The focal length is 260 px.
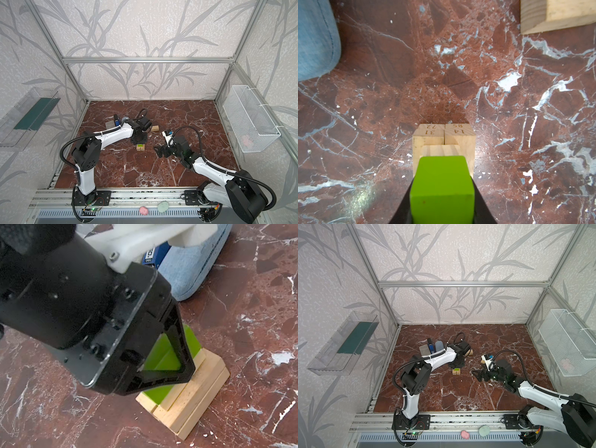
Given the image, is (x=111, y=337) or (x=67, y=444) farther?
(x=67, y=444)

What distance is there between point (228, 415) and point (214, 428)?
0.057ft

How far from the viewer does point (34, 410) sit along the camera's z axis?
0.380m

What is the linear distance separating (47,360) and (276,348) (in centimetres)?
34.0

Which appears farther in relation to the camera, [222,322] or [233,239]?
[233,239]

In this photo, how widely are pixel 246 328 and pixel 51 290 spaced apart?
198 mm

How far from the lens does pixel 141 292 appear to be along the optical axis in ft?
0.461

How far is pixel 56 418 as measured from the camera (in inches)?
13.66

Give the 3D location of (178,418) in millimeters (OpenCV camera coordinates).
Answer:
(25, 68, 219)

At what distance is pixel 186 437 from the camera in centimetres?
23.1

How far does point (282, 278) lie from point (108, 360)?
0.237 metres

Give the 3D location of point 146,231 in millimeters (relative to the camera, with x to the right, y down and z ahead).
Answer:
(0, -58, 168)

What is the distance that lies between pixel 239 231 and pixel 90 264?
29.8 centimetres

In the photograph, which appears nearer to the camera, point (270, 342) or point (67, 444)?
point (270, 342)

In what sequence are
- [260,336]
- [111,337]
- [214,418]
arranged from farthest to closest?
[260,336]
[214,418]
[111,337]

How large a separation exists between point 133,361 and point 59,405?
0.240m

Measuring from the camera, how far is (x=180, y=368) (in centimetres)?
20.9

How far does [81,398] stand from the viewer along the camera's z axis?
0.345 m

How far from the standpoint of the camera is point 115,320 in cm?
14.5

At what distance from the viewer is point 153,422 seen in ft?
0.864

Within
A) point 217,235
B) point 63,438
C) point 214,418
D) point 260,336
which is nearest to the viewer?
point 214,418

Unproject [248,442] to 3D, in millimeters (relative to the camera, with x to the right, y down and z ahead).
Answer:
(82, 84, 197)

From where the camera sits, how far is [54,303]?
139 mm
